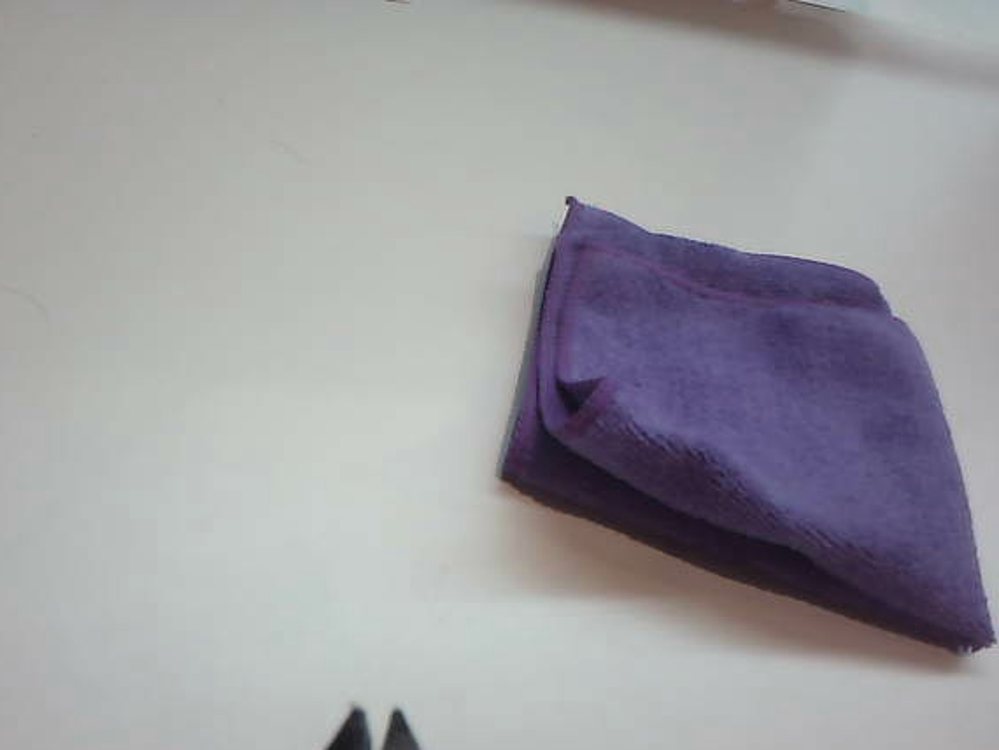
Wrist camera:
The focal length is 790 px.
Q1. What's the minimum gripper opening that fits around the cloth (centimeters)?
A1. ~14.9 centimetres

